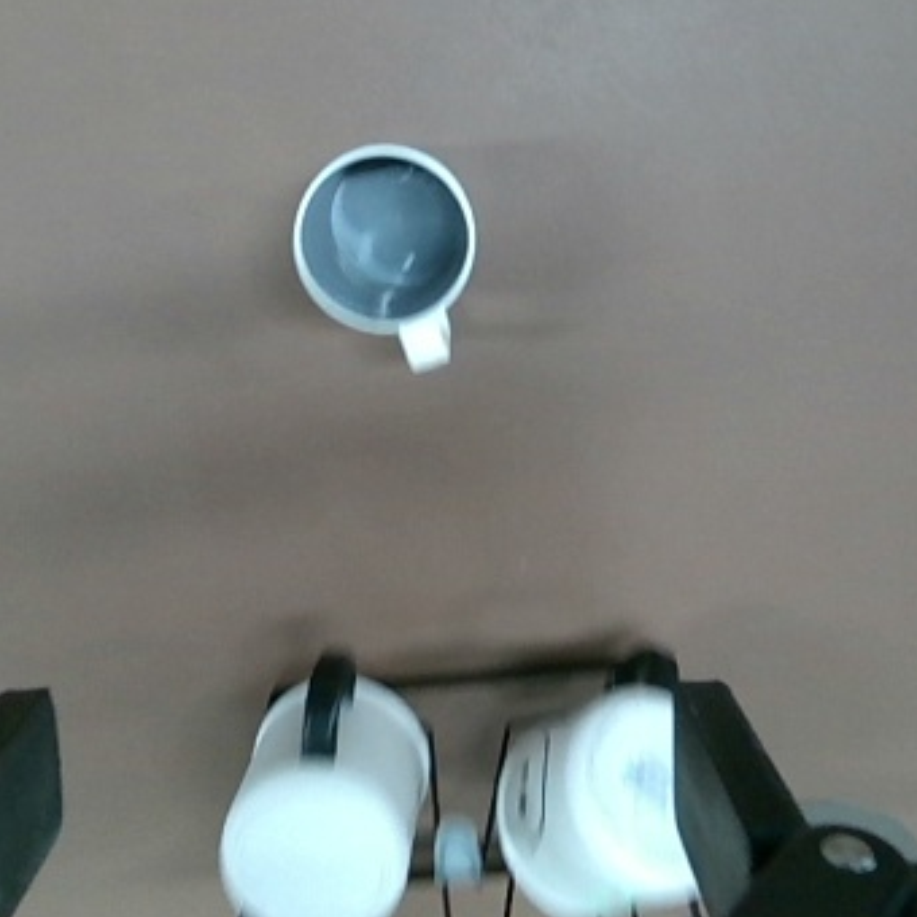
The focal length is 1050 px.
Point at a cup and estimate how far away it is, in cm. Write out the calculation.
Pixel: (316, 837)
Opposite edges: (244, 776), (411, 839)
Size in pixels = sqrt((411 - 244)^2 + (839 - 776)^2) = 178 px
Real size ≈ 8.1 cm
Distance from the camera = focal length * real size / size in pixels = 1050 * 8.1 / 178 = 47.8 cm
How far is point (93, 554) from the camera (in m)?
0.599
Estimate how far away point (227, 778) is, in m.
0.624
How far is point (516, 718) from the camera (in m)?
0.607
